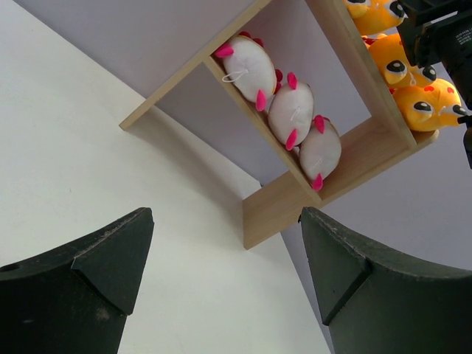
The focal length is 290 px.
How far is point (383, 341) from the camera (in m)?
0.07
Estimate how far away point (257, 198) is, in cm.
81.1
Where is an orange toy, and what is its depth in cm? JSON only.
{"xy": [387, 51], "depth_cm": 49.6}
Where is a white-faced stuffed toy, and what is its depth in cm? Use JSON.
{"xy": [320, 150], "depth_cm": 55.8}
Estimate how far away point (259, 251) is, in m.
0.76
